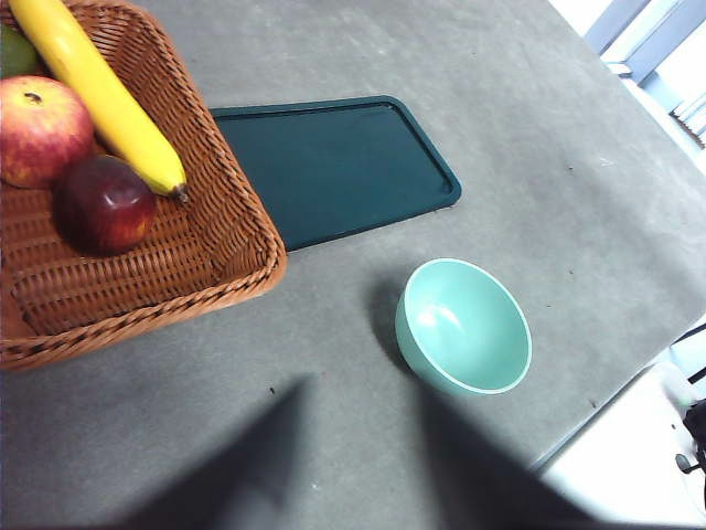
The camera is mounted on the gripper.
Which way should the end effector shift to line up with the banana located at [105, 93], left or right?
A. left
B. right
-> A
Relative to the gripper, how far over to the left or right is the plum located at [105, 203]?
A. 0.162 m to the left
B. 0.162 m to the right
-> A
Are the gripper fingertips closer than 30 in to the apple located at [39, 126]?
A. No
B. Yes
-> B
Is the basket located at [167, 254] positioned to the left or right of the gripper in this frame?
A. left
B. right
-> A
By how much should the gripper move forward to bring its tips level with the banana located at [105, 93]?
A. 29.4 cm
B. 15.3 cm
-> A
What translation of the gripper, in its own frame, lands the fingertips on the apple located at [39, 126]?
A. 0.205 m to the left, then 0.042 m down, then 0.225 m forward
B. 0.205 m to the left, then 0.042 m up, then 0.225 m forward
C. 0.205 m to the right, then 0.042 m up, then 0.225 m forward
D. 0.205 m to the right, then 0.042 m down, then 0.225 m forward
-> B
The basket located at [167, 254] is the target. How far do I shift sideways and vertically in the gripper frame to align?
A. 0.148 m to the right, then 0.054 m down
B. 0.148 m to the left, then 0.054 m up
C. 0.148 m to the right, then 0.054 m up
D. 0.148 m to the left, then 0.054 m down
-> D
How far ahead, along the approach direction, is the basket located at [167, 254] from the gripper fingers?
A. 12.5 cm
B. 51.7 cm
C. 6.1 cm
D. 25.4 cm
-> D
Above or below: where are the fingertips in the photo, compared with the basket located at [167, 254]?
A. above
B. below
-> B
